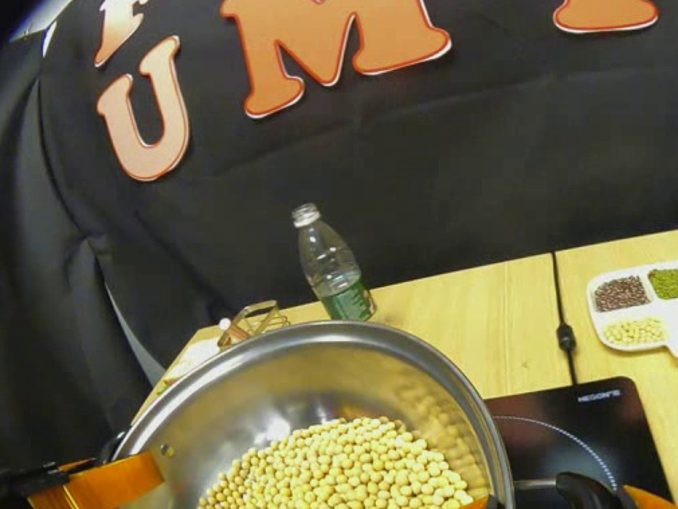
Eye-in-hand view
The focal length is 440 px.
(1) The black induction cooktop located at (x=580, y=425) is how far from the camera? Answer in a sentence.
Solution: The distance between the lens and the black induction cooktop located at (x=580, y=425) is 25.4 centimeters.
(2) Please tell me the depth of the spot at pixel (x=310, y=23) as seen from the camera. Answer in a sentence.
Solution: Relative to the camera, the spot at pixel (x=310, y=23) sits at a depth of 62.7 centimeters.
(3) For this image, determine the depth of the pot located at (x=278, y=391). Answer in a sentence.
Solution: The pot located at (x=278, y=391) lies at roughly 28.9 centimeters from the camera.
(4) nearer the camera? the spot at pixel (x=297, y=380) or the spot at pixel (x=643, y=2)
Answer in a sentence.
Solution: Depth-wise, of the spot at pixel (x=297, y=380) and the spot at pixel (x=643, y=2), the nearer is the spot at pixel (x=297, y=380).
